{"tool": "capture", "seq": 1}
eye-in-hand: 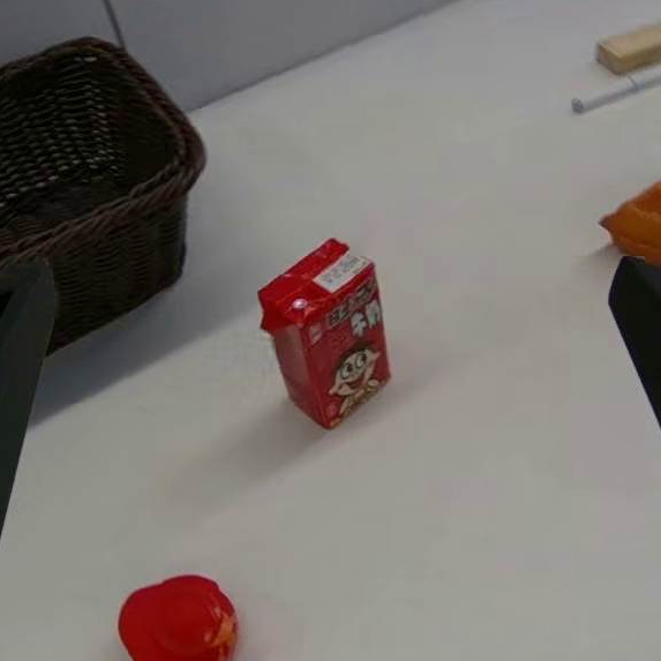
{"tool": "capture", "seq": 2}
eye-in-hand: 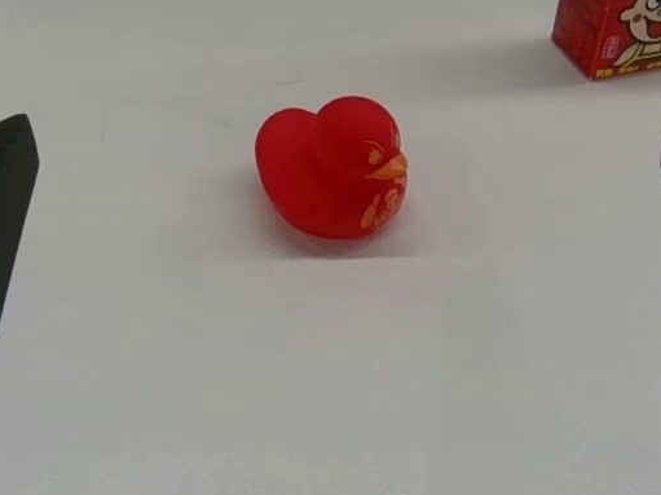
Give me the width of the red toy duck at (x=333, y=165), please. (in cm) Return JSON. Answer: {"estimate_cm": 4.4}
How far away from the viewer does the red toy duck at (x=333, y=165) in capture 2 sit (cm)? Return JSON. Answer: {"estimate_cm": 24.2}
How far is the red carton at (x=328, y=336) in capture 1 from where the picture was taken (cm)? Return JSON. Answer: {"estimate_cm": 34.4}
